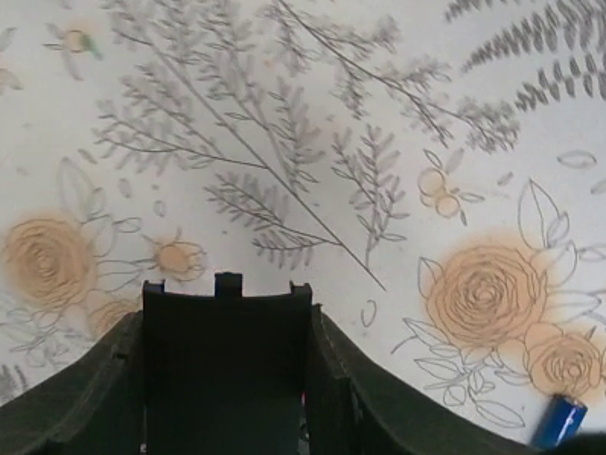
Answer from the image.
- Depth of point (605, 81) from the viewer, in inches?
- Its depth is about 8.4 inches.
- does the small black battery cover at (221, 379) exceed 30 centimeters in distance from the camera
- no
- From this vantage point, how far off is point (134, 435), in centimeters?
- That's 10.5 centimeters.
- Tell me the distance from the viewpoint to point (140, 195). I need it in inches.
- 8.9 inches.
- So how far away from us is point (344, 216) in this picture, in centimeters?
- It's roughly 22.6 centimeters from the lens.
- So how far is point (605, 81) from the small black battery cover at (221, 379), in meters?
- roughly 0.166 meters
